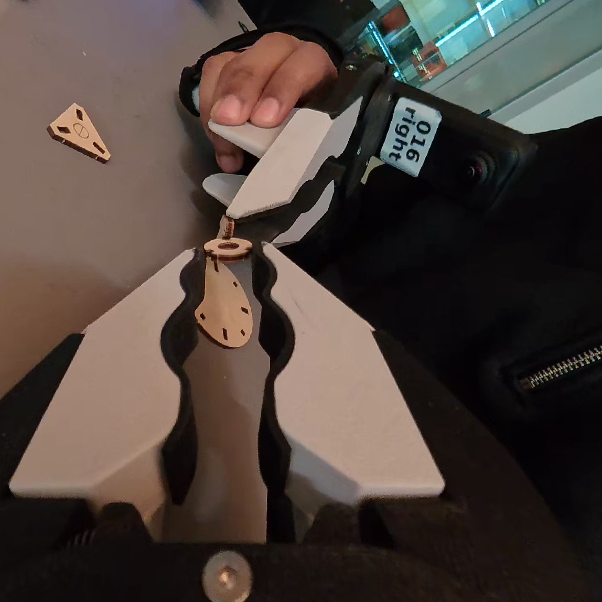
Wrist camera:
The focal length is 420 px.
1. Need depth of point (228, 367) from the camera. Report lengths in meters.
0.202
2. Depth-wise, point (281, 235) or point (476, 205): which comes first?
point (281, 235)
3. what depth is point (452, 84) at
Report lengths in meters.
3.716
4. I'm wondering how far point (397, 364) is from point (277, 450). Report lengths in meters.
0.030
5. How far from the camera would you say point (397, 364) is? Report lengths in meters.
0.091
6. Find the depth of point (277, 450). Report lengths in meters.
0.079
